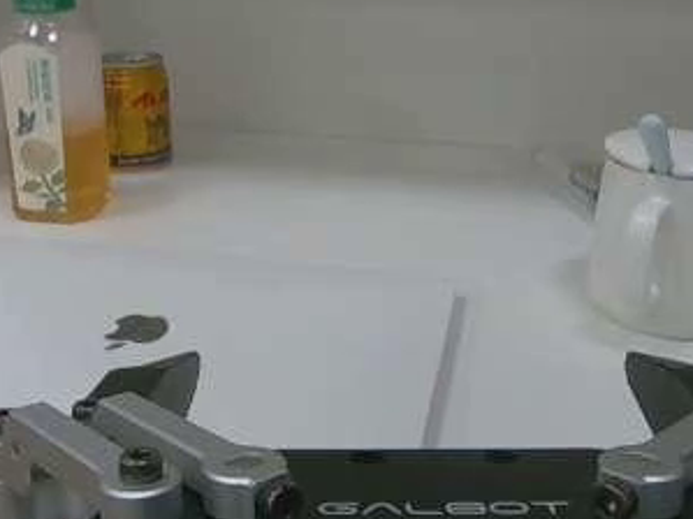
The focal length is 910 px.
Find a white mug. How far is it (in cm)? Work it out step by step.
Position in the image: (675, 251)
Endpoints: (665, 334), (690, 132)
Span in the image = √((690 − 665)² + (334 − 132)²) = 204 px
Actual span ≈ 11.2 cm
Depth = focal length × actual span ÷ span in the image = 910 × 11.2 ÷ 204 = 50.0 cm
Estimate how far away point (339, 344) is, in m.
0.455
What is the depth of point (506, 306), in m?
0.520
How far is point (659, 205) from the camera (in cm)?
45.9
